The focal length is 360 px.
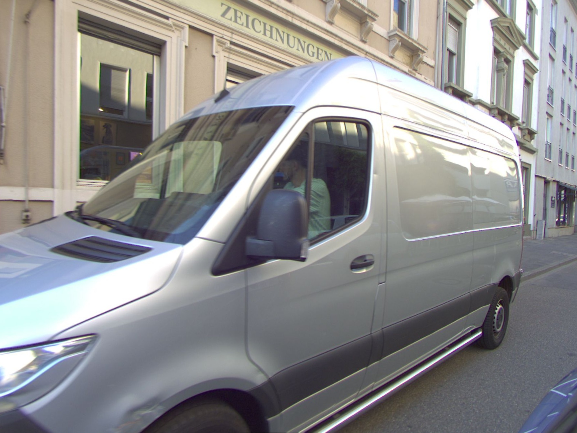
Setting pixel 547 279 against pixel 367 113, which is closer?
pixel 367 113

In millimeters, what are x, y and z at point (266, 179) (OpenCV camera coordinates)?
(-98, -156, 1562)

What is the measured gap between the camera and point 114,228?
1.77m

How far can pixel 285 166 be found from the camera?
1.85 m

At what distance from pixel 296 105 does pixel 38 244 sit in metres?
1.44

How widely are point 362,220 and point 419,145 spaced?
3.30 feet

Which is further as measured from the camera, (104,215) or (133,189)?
(133,189)

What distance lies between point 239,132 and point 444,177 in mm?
2044

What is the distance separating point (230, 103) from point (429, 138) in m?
1.57

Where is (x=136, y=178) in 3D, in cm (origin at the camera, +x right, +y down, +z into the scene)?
(-130, -31, 301)

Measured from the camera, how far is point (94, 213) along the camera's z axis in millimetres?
2036

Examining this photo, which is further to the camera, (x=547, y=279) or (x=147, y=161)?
(x=547, y=279)

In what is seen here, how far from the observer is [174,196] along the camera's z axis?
174 cm

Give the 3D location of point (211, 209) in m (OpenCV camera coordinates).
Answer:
(-0.35, -0.03, 1.61)

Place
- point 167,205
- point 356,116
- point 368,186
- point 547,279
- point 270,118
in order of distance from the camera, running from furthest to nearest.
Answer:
point 547,279, point 368,186, point 356,116, point 270,118, point 167,205

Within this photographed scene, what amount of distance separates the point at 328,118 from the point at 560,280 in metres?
9.11

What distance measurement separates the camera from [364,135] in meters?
2.42

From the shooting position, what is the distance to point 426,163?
2799mm

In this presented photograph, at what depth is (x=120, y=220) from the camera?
72.1 inches

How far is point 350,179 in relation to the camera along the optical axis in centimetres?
227

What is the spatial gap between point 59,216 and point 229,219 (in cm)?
129

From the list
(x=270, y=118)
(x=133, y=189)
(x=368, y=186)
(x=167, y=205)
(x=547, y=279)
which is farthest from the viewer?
(x=547, y=279)

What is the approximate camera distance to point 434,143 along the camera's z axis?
291 cm
